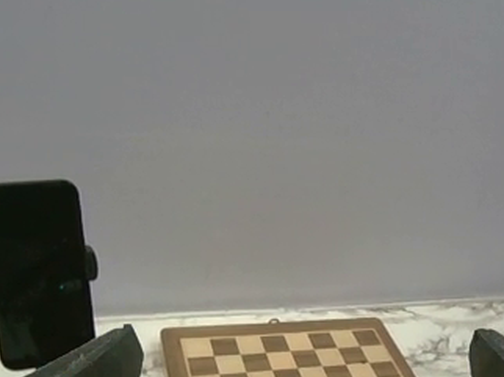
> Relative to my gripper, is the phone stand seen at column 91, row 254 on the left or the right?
From what I can see, left.
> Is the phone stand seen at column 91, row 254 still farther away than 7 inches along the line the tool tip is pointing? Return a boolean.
true
